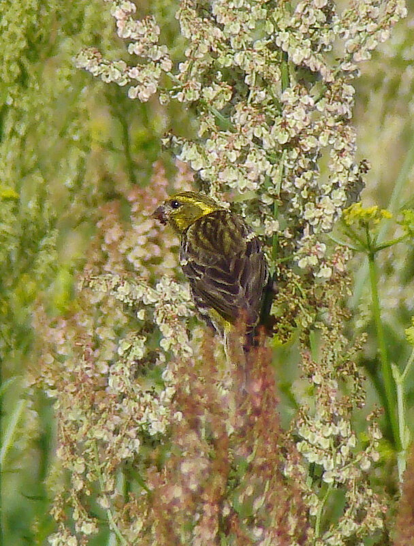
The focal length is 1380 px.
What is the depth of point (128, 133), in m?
0.867
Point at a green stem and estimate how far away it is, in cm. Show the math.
Location: (384, 352)
Endpoints: (370, 252), (397, 449)
Apparent size = √((397 − 370)² + (449 − 252)²) = 199 px
Actual size ≈ 12.0 cm
Depth = focal length × actual size / apparent size = 1380 × 12.0 / 199 = 83.2 cm
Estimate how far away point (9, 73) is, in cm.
89.0
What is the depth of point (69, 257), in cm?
87.5
